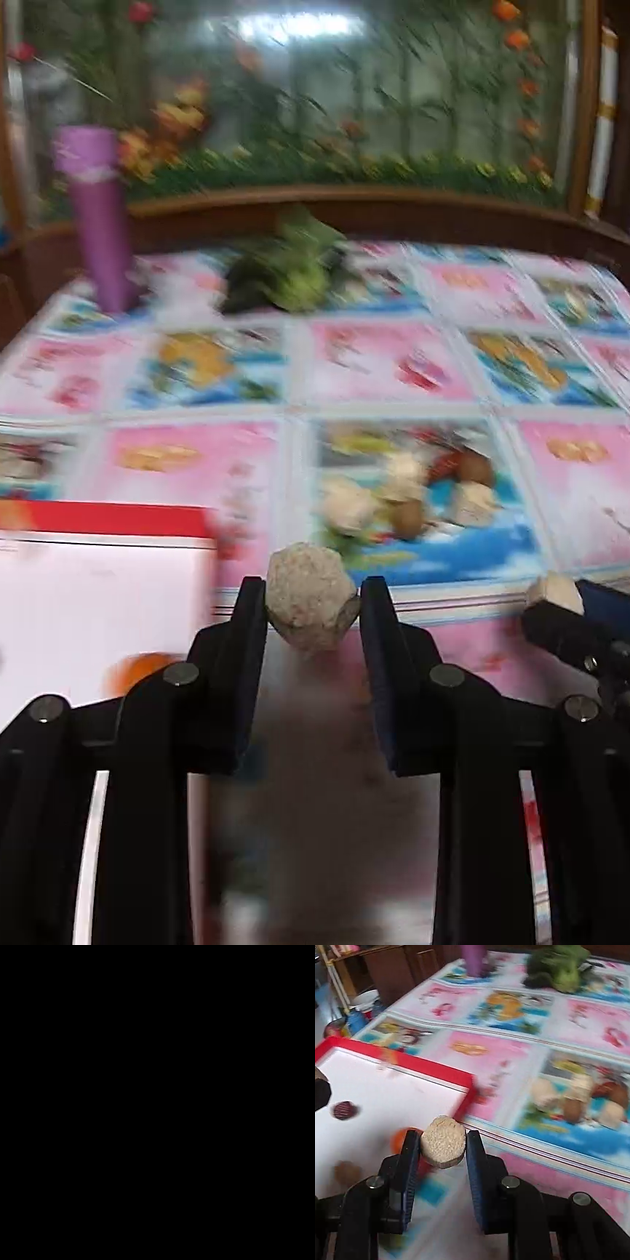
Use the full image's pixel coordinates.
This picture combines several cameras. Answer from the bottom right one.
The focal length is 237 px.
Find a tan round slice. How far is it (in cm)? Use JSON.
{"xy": [444, 1147], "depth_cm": 11.4}
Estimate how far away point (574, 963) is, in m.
0.330
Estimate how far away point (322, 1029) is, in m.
2.508
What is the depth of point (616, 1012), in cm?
29.4
